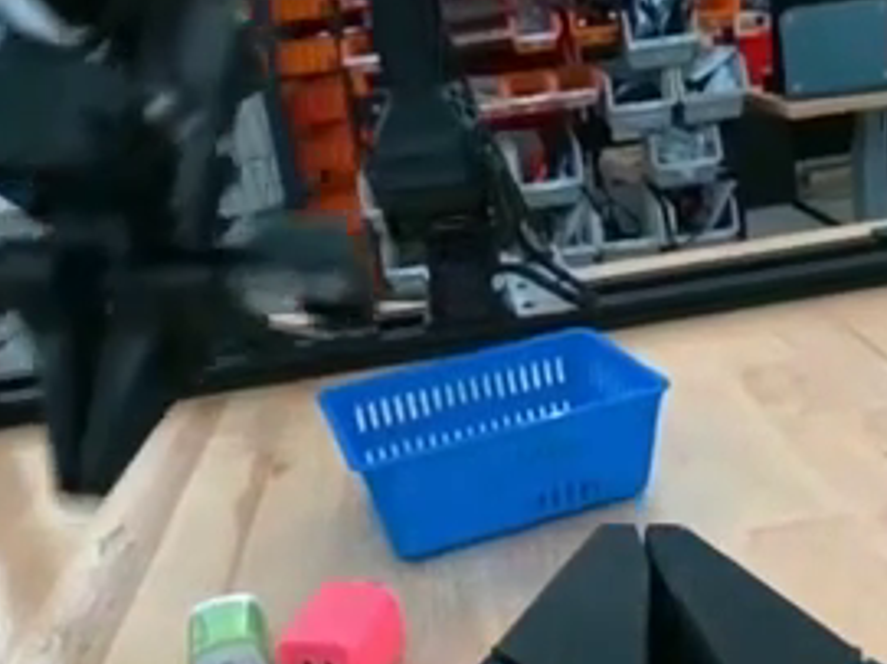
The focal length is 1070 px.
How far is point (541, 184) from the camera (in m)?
2.278
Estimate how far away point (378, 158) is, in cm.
69.4
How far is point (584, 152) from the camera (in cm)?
227.9
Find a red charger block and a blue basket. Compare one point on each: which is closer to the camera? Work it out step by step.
Red charger block: at (345, 639), depth ≈ 38.0 cm
Blue basket: at (499, 439), depth ≈ 47.5 cm
Comparison: 38.0 < 47.5
Closer: red charger block
